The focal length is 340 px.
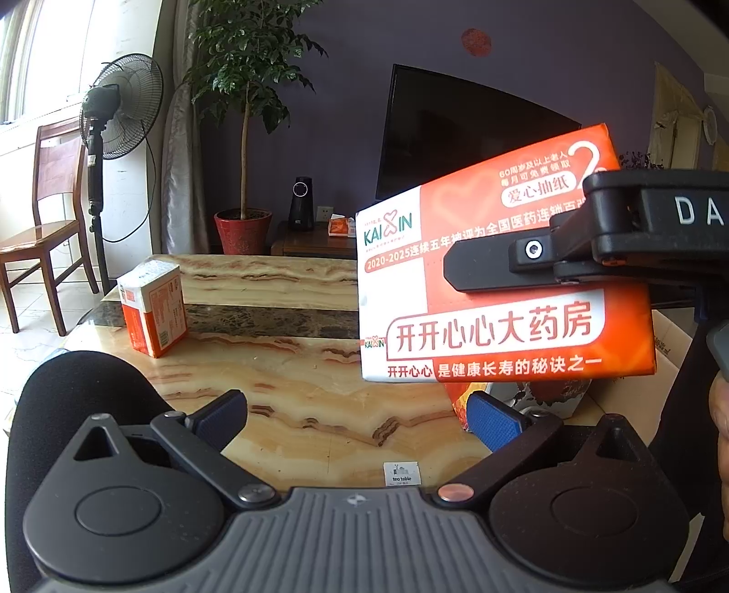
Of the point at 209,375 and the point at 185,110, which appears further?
the point at 185,110

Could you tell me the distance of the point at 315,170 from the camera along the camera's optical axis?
162.5 centimetres

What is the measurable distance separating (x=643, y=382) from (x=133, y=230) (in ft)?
5.712

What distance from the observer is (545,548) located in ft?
0.136

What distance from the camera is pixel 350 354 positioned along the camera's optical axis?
0.569 meters

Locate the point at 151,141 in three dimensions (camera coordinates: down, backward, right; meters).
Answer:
(-0.729, -1.084, -0.860)

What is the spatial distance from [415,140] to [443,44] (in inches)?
28.72

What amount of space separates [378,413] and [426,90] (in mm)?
1383

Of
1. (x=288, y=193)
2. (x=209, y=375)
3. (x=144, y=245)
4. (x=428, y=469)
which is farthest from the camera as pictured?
(x=288, y=193)

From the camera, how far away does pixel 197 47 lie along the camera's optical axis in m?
0.990

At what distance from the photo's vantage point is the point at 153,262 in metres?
0.509

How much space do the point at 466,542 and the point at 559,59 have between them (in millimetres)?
2525

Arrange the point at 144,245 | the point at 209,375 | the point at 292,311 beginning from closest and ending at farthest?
the point at 209,375, the point at 292,311, the point at 144,245

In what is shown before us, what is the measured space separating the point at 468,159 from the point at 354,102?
64.0 cm

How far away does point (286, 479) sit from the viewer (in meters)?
0.347

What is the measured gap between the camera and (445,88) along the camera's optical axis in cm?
121.6

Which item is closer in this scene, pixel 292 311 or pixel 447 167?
pixel 292 311

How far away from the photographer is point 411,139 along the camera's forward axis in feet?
4.415

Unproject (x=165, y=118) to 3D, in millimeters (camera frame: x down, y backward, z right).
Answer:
(-863, -1119, -840)

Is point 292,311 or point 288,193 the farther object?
point 288,193

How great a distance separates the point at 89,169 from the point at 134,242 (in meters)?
0.443

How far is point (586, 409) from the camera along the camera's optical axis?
0.479m

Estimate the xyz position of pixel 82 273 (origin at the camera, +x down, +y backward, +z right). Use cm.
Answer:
(-23.8, -141.5, -152.8)
